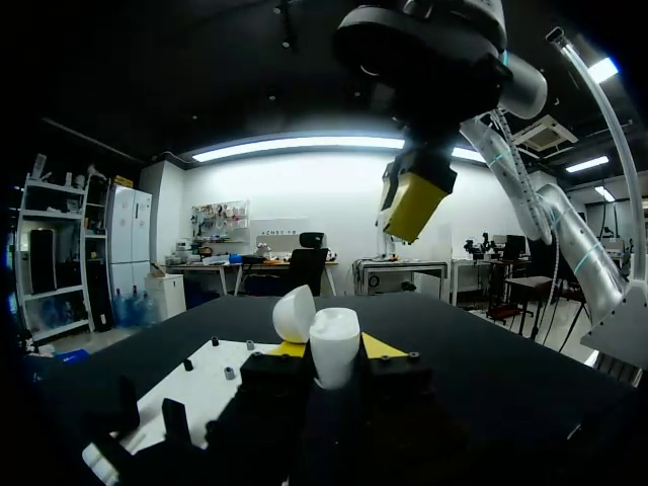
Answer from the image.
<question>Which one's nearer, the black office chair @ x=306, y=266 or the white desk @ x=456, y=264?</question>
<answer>black office chair</answer>
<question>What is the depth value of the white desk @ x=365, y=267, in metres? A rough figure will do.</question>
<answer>2.24</answer>
